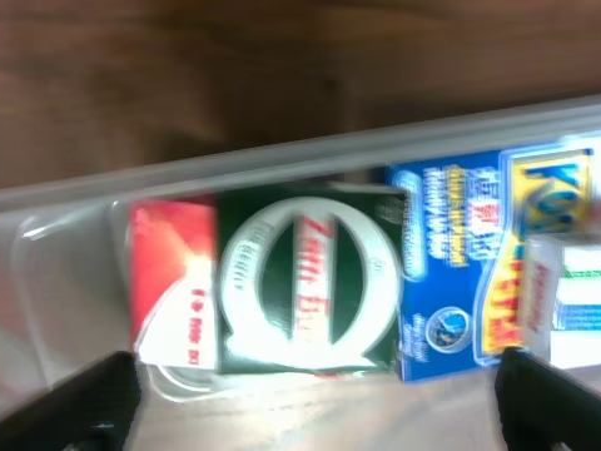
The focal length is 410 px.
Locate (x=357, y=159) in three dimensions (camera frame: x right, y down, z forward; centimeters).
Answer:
(2.6, -3.0, 18.7)

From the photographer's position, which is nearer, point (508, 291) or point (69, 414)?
point (69, 414)

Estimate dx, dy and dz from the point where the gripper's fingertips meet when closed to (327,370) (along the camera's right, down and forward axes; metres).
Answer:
(0.008, 0.014, 0.039)

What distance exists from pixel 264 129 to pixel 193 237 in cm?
6.3

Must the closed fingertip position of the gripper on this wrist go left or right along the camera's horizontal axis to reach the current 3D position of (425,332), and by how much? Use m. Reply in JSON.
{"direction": "right", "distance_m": 0.053}

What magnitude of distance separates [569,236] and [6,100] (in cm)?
23.4

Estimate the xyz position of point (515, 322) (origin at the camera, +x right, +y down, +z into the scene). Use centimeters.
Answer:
(9.6, 4.3, 17.8)

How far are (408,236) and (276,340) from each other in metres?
0.068

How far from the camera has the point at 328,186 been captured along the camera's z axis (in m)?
0.128

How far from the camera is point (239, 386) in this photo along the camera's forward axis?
207mm

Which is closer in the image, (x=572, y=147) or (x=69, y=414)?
(x=69, y=414)

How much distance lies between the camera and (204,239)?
0.473ft

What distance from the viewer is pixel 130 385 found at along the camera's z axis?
0.091 metres

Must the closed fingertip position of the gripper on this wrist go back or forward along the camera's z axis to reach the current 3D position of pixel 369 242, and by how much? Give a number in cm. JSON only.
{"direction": "forward", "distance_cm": 3.3}

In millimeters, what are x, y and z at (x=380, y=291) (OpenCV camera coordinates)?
(25, 21, 130)

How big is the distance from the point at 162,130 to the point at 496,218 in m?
0.145

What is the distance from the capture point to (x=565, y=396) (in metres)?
0.069

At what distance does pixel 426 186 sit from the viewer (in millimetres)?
158

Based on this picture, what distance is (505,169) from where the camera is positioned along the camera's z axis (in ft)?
0.528

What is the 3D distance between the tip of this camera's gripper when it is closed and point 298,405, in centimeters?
13.3

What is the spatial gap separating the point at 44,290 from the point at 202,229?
0.314ft

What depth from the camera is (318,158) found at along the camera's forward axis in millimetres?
186

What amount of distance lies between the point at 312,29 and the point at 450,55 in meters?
0.064

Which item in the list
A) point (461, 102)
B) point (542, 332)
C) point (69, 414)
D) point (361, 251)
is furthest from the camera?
point (461, 102)

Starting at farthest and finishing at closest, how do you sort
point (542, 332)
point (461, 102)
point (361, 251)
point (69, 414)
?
point (461, 102) → point (542, 332) → point (361, 251) → point (69, 414)

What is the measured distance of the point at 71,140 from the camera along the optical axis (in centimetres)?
17.2
